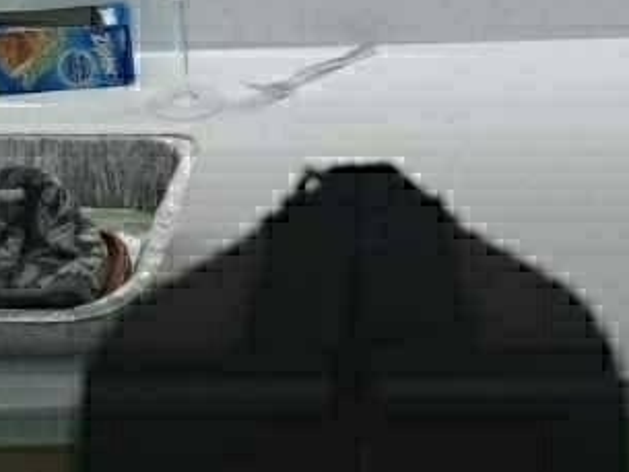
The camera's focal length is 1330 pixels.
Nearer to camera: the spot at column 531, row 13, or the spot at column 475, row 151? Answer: The spot at column 475, row 151.
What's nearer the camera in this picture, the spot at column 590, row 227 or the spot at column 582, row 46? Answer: The spot at column 590, row 227.
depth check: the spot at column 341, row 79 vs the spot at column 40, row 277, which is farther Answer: The spot at column 341, row 79.
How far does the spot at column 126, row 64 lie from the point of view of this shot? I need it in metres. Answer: Approximately 1.17 m.
